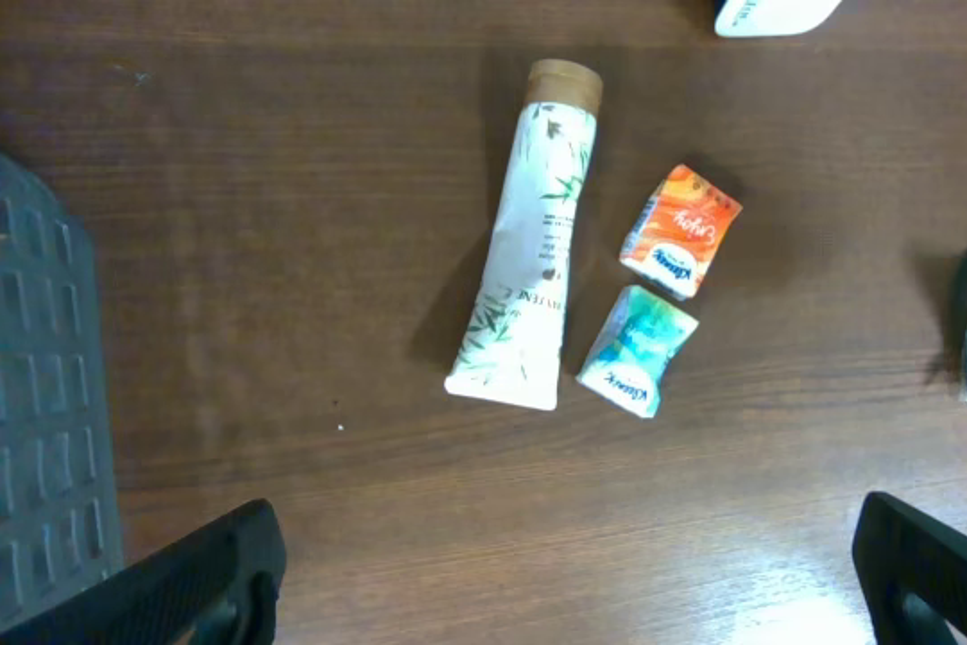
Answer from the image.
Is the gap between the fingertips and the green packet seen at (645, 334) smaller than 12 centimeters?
Nope.
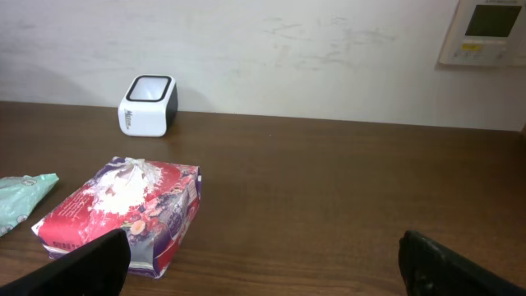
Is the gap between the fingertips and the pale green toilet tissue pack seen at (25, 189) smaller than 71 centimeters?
Yep.
